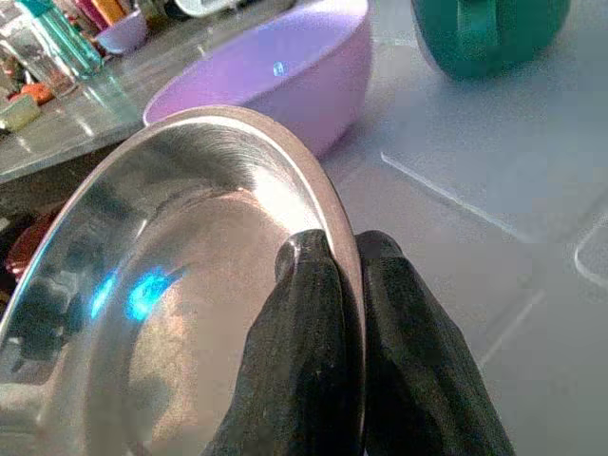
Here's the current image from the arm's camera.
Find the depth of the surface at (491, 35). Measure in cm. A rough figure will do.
about 17 cm
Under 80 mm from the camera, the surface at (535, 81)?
no
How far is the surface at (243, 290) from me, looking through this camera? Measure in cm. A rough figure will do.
about 13 cm
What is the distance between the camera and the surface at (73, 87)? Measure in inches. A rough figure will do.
about 35 in
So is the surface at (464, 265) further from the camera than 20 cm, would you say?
no
